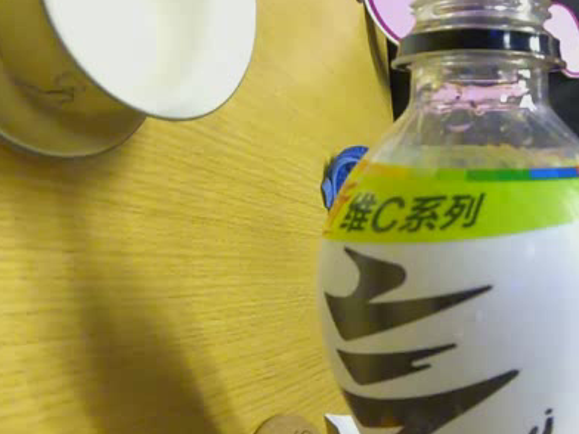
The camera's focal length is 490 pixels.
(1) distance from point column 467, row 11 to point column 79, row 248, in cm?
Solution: 15.6 cm
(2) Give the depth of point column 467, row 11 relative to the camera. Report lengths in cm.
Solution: 7.1 cm
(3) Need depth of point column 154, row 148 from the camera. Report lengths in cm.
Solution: 21.6 cm
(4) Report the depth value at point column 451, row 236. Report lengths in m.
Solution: 0.062 m
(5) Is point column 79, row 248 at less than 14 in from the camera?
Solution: yes
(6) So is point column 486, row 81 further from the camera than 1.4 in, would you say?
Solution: yes
